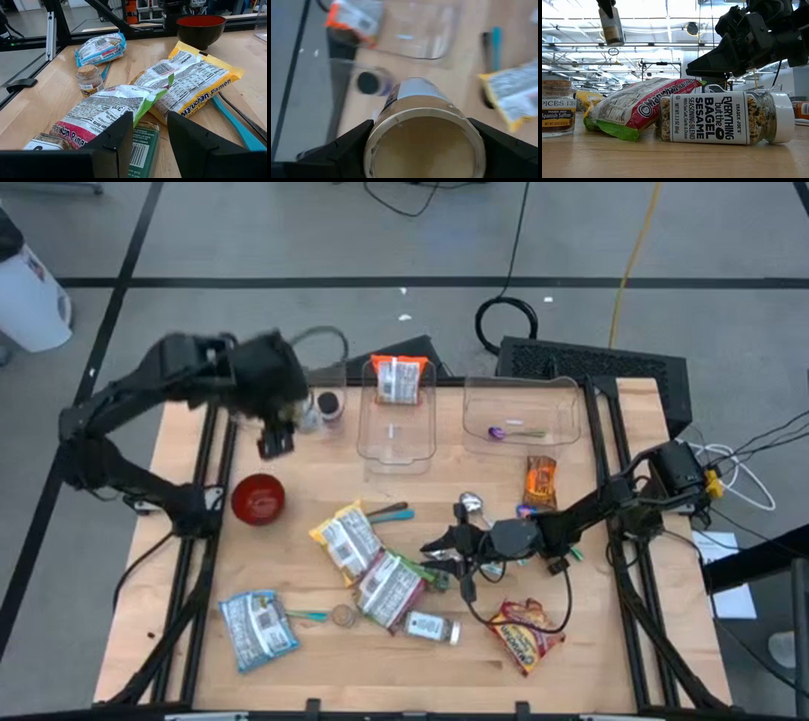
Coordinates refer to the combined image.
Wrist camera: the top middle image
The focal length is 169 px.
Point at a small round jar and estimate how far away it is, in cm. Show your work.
Position in the image: (424, 150)
Edges: (370, 132), (478, 132)
Size in pixels = 478 - 370 = 108 px
Real size ≈ 4.8 cm
Distance from the camera = focal length * real size / size in pixels = 169 * 4.8 / 108 = 7.5 cm
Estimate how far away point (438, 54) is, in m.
0.398
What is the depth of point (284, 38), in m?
1.525
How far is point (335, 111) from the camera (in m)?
0.454
